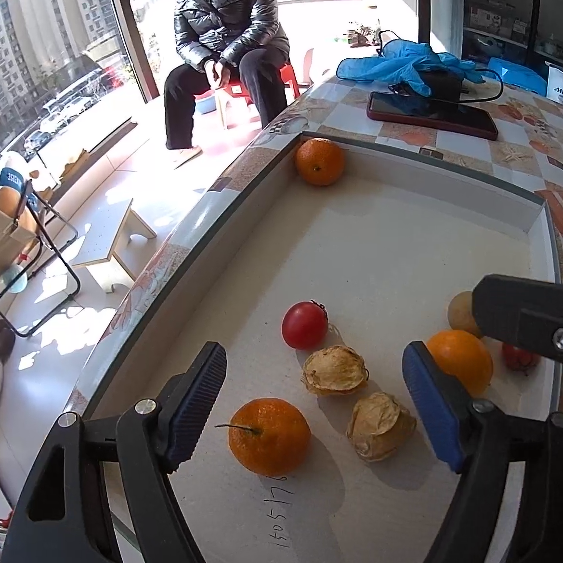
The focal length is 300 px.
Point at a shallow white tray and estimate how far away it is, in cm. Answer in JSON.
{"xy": [381, 246], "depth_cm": 19.2}
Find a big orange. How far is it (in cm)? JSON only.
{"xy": [319, 159], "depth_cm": 21.3}
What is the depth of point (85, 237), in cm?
78.2
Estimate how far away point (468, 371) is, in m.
0.11
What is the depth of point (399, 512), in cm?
10.0
